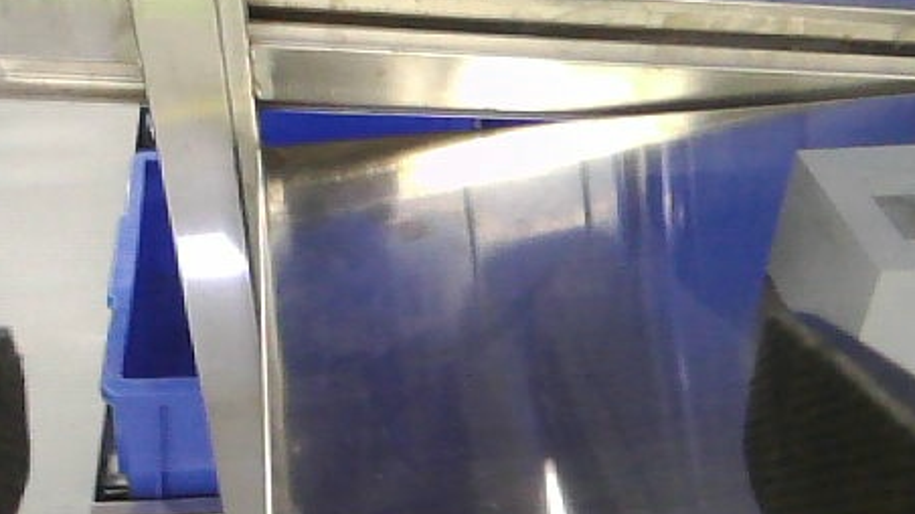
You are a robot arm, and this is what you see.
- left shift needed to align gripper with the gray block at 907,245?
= No
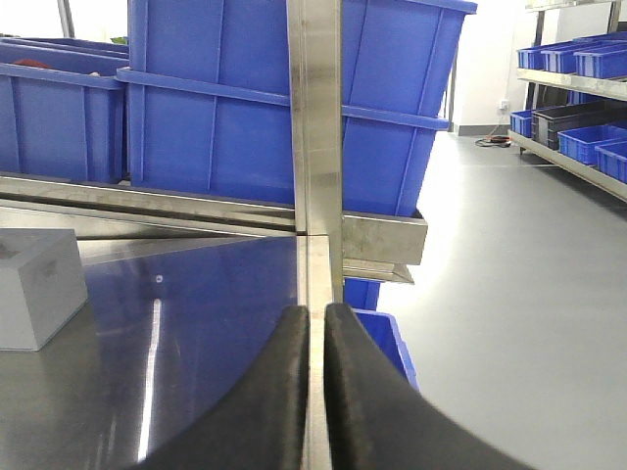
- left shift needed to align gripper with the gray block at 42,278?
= Yes
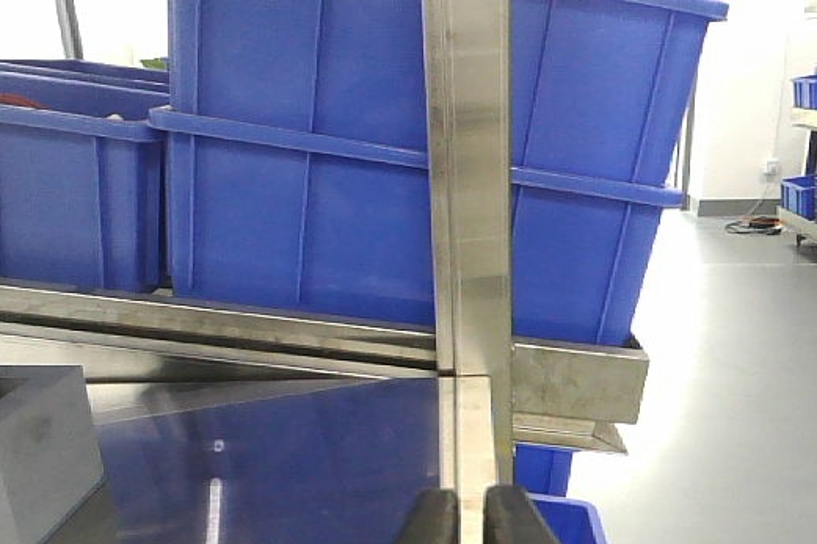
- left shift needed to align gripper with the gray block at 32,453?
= Yes
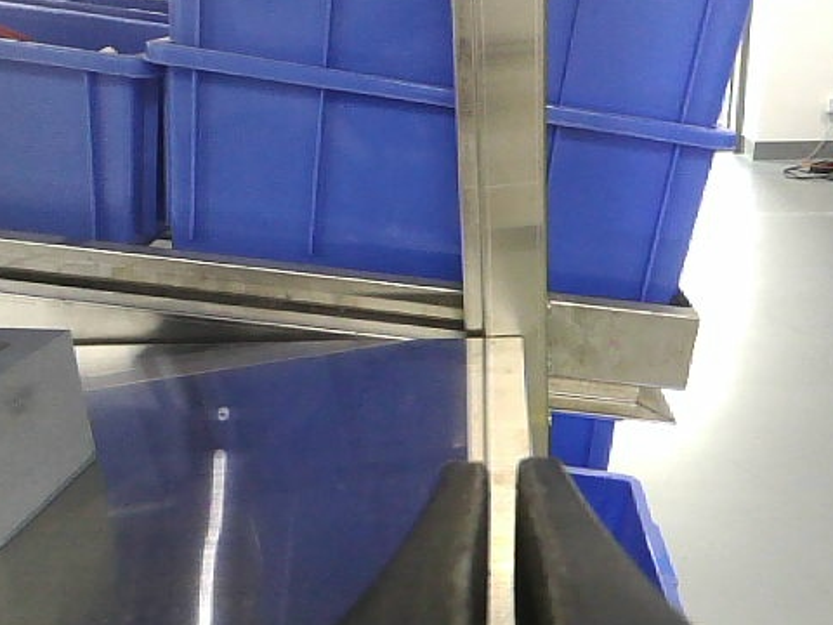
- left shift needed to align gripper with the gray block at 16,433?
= Yes
